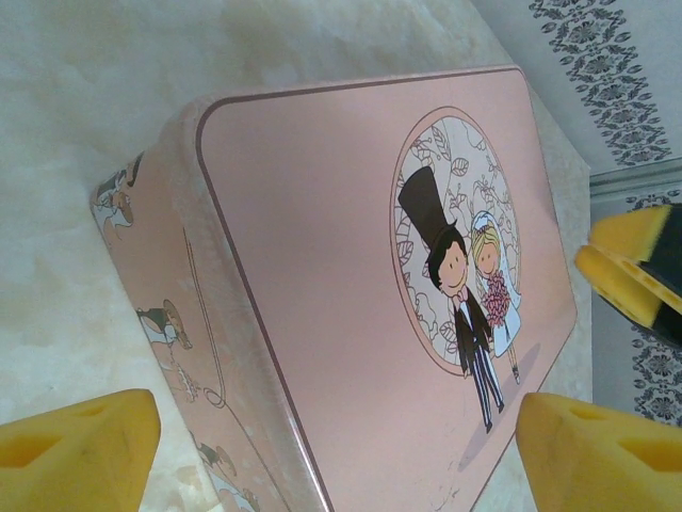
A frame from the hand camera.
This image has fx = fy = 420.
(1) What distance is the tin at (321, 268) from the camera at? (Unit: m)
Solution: 0.125 m.
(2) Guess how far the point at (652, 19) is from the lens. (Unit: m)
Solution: 0.431 m.
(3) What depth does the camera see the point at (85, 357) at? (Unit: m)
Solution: 0.154 m.
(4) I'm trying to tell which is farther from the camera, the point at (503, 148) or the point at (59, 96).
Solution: The point at (503, 148).
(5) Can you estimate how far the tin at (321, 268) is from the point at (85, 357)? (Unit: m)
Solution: 0.099 m.
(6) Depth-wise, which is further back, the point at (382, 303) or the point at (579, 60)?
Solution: The point at (579, 60).
